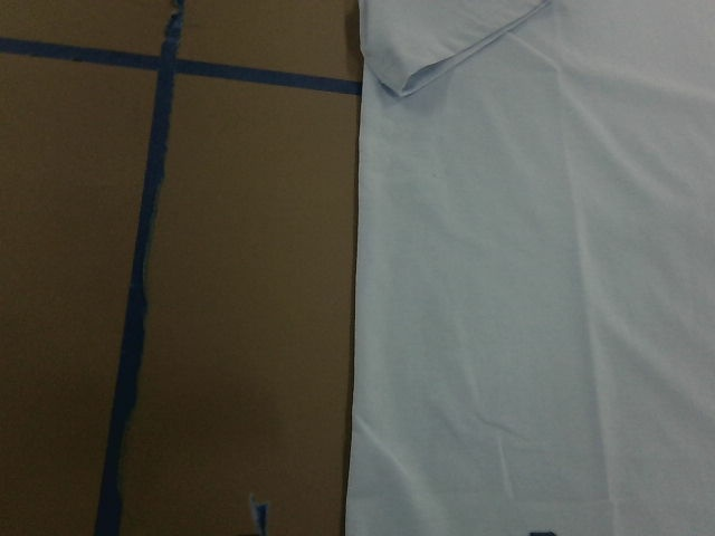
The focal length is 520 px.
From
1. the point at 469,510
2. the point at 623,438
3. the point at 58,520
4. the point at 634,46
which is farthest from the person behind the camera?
the point at 634,46

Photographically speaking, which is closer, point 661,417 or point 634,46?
point 661,417

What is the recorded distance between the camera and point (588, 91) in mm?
290

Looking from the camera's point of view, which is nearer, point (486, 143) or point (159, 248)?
point (159, 248)

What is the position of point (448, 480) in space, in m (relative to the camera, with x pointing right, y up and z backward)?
(0.040, -0.092, -0.227)

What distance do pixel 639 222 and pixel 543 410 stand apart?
0.11 m

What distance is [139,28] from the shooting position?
0.869ft

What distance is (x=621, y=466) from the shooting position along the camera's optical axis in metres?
0.25

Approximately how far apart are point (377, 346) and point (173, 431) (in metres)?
0.09

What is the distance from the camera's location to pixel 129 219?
238mm

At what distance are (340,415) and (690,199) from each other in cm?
22.5

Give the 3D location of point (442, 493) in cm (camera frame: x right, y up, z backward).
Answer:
(3.7, -9.6, -22.5)

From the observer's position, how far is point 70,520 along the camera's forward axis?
20.0cm

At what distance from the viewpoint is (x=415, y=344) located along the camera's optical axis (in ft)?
0.79

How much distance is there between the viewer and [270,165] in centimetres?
25.5

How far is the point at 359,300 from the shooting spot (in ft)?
0.80

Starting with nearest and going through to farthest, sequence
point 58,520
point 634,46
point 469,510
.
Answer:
point 58,520, point 469,510, point 634,46

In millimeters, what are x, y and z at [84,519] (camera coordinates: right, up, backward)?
(-106, -97, -201)

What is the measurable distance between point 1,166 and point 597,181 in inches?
11.55

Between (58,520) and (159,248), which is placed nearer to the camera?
(58,520)

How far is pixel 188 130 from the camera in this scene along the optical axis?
254mm

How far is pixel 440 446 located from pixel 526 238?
11.2cm

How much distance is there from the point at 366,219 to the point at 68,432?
15.8 centimetres
